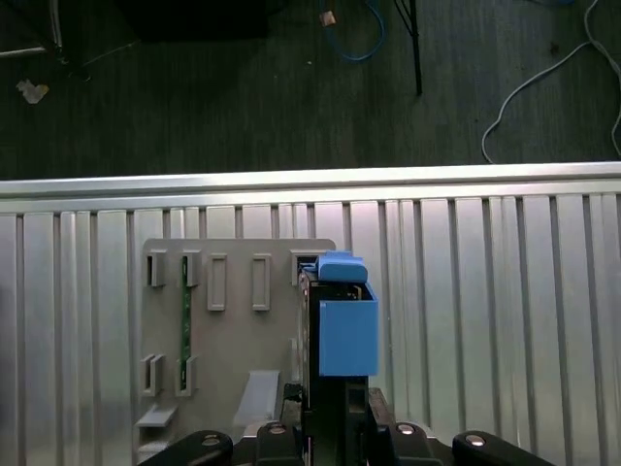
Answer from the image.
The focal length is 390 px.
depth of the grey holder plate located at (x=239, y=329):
40.8 cm
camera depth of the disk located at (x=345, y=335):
12.3 cm
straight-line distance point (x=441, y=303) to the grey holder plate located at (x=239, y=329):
22.5 cm
